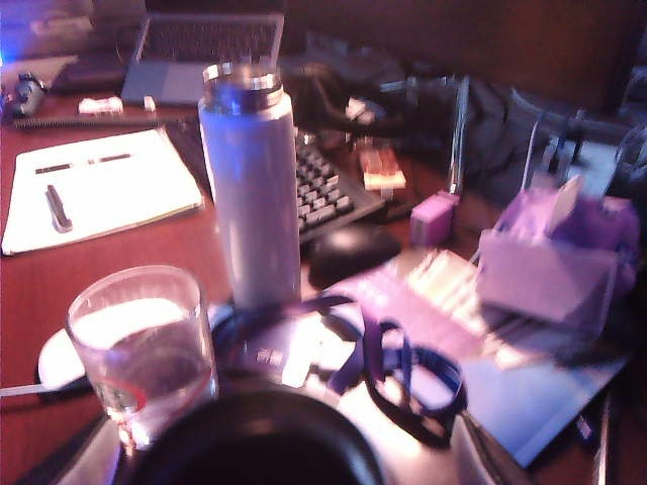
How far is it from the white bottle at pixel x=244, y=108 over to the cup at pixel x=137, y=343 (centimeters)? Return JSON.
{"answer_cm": 16.4}
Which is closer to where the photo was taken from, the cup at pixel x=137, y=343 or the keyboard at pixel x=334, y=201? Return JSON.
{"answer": "cup"}
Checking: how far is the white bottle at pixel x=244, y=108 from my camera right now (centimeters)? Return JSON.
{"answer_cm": 31.2}
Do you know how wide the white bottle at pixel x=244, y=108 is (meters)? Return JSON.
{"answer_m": 0.064}
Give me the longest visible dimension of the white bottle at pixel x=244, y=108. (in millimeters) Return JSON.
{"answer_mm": 194}
